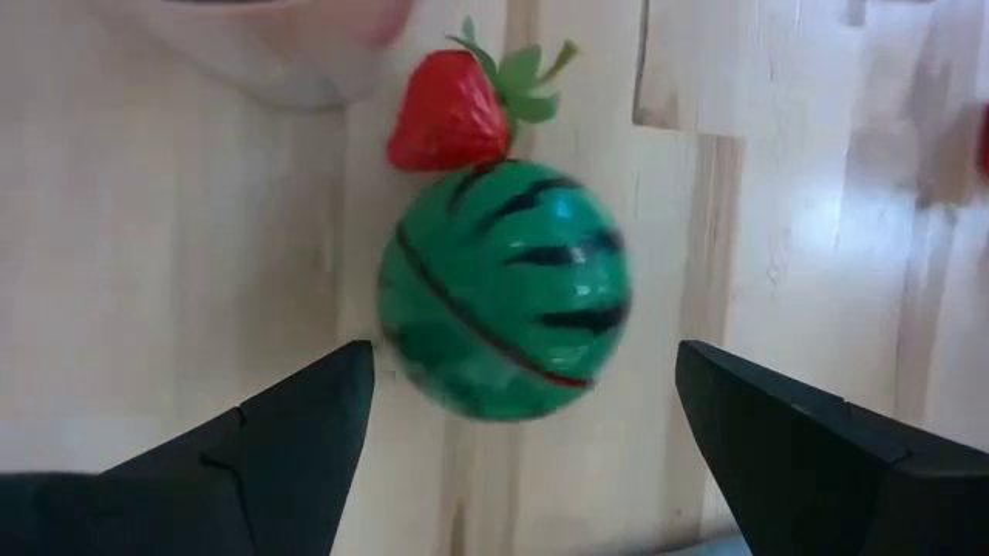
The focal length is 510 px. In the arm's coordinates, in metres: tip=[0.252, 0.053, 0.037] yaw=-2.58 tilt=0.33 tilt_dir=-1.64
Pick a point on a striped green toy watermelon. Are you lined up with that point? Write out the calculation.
Striped green toy watermelon: pixel (506, 291)
Where the gripper would land: (541, 361)
Error right in the picture ≈ -0.008 m
Error up in the picture ≈ 0.015 m
Picture right, in the arm's axes = (cos(yaw), sin(yaw)) = (cos(-2.58), sin(-2.58)) = (-0.846, -0.533)
Picture up, in the arm's axes = (-sin(yaw), cos(yaw)) = (0.533, -0.846)
Move = error right · picture right + error up · picture up = -0.008 · (-0.846, -0.533) + 0.015 · (0.533, -0.846) = (0.015, -0.008) m
New position = tip + move = (0.252, 0.053) + (0.015, -0.008) = (0.267, 0.045) m
Length of the move = √(0.015² + (-0.008)²) = 0.017 m
Lined up (within 0.02 m)? 0.017 < 0.02, so yes
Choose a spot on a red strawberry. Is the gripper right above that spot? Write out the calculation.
Red strawberry: pixel (450, 115)
Where the gripper would land: (541, 361)
Error right in the picture ≈ -0.017 m
Error up in the picture ≈ 0.056 m
Picture right, in the arm's axes = (cos(yaw), sin(yaw)) = (cos(-2.58), sin(-2.58)) = (-0.846, -0.533)
Picture up, in the arm's axes = (-sin(yaw), cos(yaw)) = (0.533, -0.846)
Move = error right · picture right + error up · picture up = -0.017 · (-0.846, -0.533) + 0.056 · (0.533, -0.846) = (0.044, -0.038) m
New position = tip + move = (0.252, 0.053) + (0.044, -0.038) = (0.296, 0.015) m
Length of the move = √(0.044² + (-0.038)²) = 0.058 m
Lined up (within 0.02 m)? 0.058 ≥ 0.02, so no
